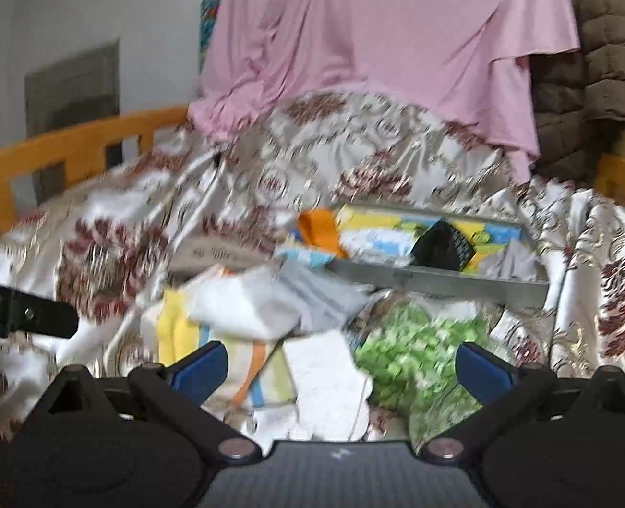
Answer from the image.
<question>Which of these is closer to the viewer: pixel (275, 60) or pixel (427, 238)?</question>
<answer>Pretty sure it's pixel (427, 238).</answer>
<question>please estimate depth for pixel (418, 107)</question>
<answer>It's 32.9 inches away.</answer>
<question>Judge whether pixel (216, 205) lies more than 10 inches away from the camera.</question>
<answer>yes</answer>
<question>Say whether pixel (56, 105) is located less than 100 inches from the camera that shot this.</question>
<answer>yes</answer>
